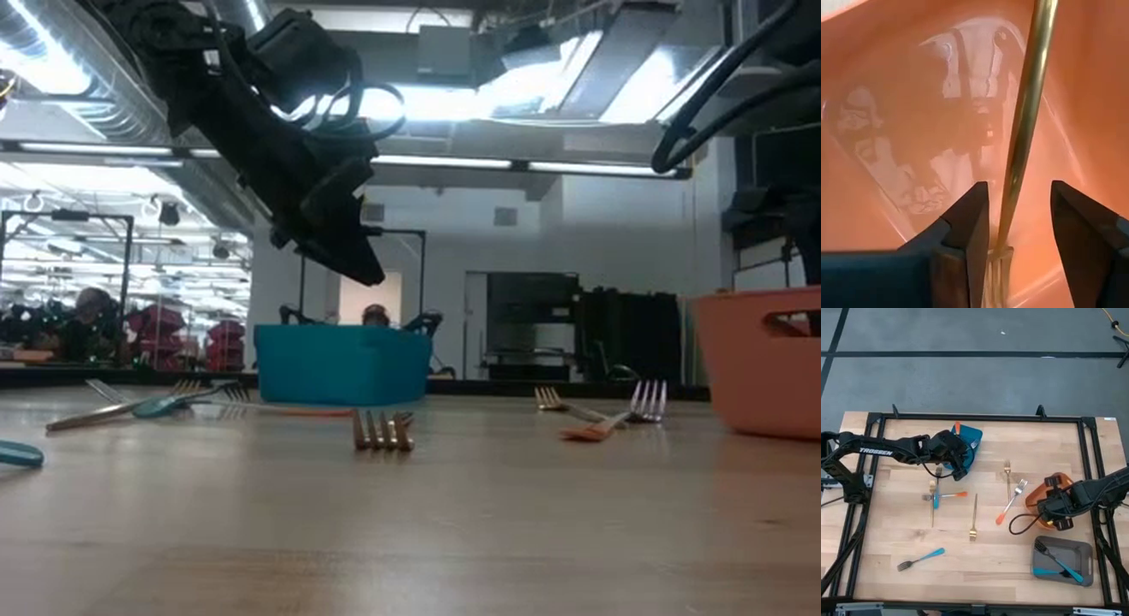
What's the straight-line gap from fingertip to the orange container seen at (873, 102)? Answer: Around 9.2 centimetres
